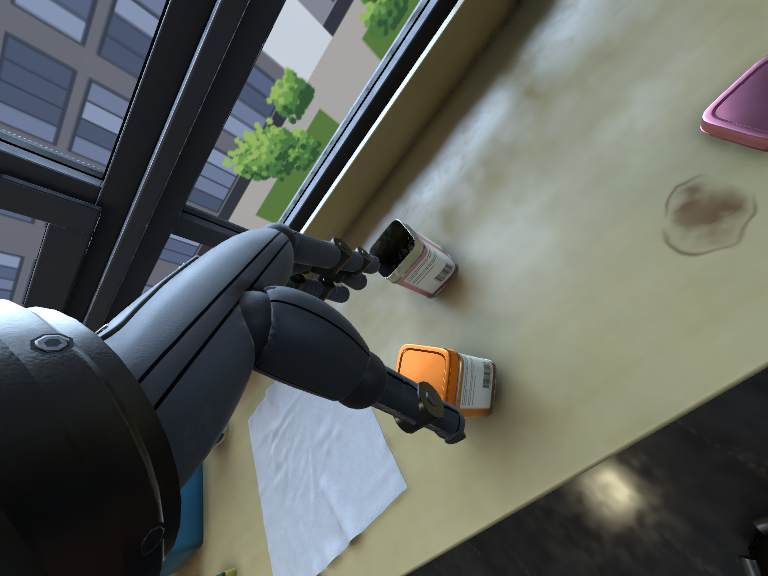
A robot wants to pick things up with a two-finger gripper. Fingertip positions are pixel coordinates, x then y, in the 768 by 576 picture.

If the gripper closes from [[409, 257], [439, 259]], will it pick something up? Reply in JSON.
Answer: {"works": true}

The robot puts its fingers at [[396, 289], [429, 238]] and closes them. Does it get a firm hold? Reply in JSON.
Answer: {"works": true}

